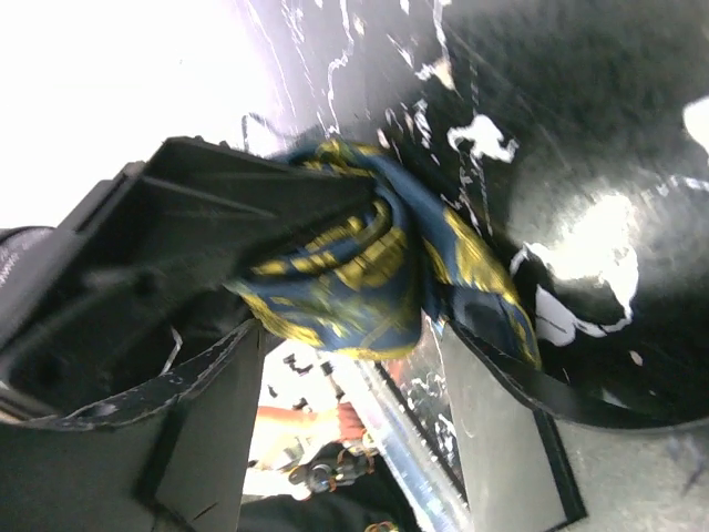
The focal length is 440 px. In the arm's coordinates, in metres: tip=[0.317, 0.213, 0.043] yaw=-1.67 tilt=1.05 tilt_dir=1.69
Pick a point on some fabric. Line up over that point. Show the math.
Fabric: pixel (348, 294)
Where the gripper would land: (355, 326)
Offset right in the picture: about -0.005 m
Offset up in the picture: about 0.016 m
Picture right, in the arm's axes = (cos(yaw), sin(yaw)) = (cos(-1.67), sin(-1.67)) = (-0.099, -0.995)
Picture up, in the arm's axes = (-sin(yaw), cos(yaw)) = (0.995, -0.099)
Move = offset right * picture right + offset up * picture up = -0.005 * (-0.099, -0.995) + 0.016 * (0.995, -0.099) = (0.016, 0.003) m
Goal = tip + move = (0.317, 0.213) + (0.016, 0.003) = (0.333, 0.216) m
Distance to move = sqrt(0.016^2 + 0.003^2) = 0.016 m
Lined up to begin with (within 0.02 m)? 0.016 < 0.02, so yes
